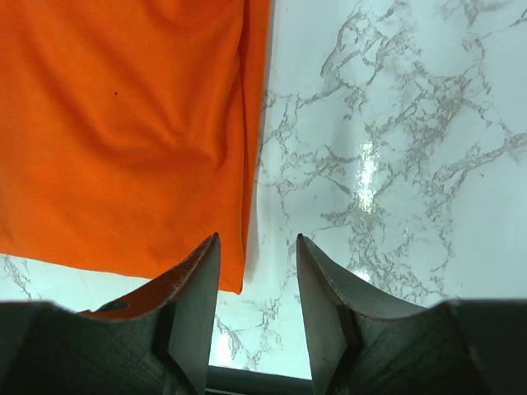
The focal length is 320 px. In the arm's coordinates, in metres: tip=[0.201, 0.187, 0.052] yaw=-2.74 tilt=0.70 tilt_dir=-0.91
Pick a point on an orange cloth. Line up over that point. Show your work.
Orange cloth: pixel (130, 98)
Going straight down, the gripper lands at: (273, 219)
Gap right in the picture ≈ -0.074 m
Gap up in the picture ≈ 0.069 m
Picture right, in the arm's axes = (cos(yaw), sin(yaw)) = (cos(-2.74), sin(-2.74)) = (-0.920, -0.391)
Picture up, in the arm's axes = (-sin(yaw), cos(yaw)) = (0.391, -0.920)
Move = gap right × picture right + gap up × picture up = -0.074 × (-0.920, -0.391) + 0.069 × (0.391, -0.920) = (0.095, -0.035) m
New position = tip + move = (0.201, 0.187) + (0.095, -0.035) = (0.296, 0.152) m
Distance to move = √(0.095² + (-0.035)²) = 0.101 m
Lined up to begin with (within 0.02 m)? 0.101 ≥ 0.02, so no
